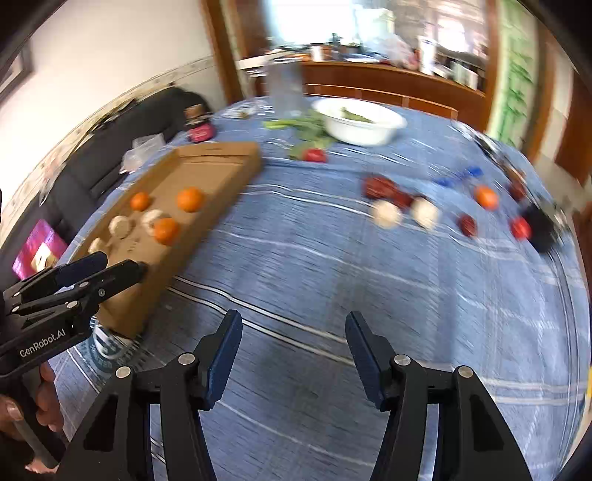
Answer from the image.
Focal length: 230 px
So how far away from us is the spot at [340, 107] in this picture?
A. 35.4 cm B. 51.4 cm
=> A
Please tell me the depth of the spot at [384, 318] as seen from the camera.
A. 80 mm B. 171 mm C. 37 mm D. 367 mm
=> B
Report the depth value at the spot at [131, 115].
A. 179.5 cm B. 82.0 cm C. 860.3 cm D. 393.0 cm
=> B
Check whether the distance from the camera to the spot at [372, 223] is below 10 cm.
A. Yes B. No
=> B
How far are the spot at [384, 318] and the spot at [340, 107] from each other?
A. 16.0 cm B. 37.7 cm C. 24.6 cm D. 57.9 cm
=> B
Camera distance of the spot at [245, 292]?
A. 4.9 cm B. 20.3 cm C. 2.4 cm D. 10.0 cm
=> B
